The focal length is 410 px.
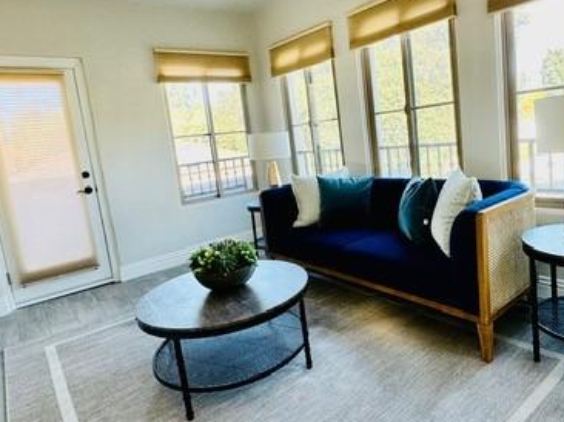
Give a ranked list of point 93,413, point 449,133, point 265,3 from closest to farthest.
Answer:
point 93,413
point 449,133
point 265,3

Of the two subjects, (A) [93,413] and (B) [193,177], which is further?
(B) [193,177]

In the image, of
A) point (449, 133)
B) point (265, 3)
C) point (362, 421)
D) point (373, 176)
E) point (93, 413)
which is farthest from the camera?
point (265, 3)

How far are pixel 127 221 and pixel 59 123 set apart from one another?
105cm

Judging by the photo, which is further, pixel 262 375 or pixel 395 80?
pixel 395 80

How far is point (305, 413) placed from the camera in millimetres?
1921

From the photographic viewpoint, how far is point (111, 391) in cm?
236

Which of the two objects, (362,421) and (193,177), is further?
(193,177)

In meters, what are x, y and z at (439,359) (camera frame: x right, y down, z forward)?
(0.84, 0.78, 2.11)

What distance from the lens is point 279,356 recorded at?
2372mm

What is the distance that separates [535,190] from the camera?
244 cm

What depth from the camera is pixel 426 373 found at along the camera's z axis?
2.03 meters

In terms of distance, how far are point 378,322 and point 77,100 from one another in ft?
10.8

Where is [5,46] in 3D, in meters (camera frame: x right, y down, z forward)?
(-2.23, -1.37, 3.65)

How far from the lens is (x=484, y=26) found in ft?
8.18

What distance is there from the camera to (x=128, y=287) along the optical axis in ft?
13.3

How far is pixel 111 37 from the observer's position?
405 centimetres

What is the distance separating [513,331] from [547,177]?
1.02 meters

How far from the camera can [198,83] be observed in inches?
178

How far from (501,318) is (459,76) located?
1.66 meters

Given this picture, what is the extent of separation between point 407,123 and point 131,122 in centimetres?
267

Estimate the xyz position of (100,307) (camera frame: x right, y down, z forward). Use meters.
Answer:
(-1.43, 0.77, 3.64)

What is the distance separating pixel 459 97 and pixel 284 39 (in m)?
2.23
